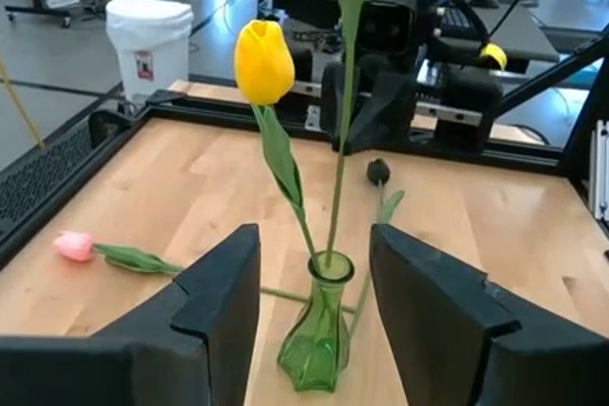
Does the yellow tulip near x=264, y=60 lie on the left-hand or right-hand side of the gripper? Answer in JSON.
=> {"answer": "left"}
Along the line the hand is pointing, how far ahead of the fingertips does the yellow tulip near x=264, y=60 lie? Give it in cm. Answer in JSON.
=> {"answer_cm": 13.6}
In the gripper's frame of reference, is the yellow tulip near x=264, y=60 up or down from the jaws' axis, and how much? Give it in cm. Answer in JSON. Positive means down.
=> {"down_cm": -3.2}
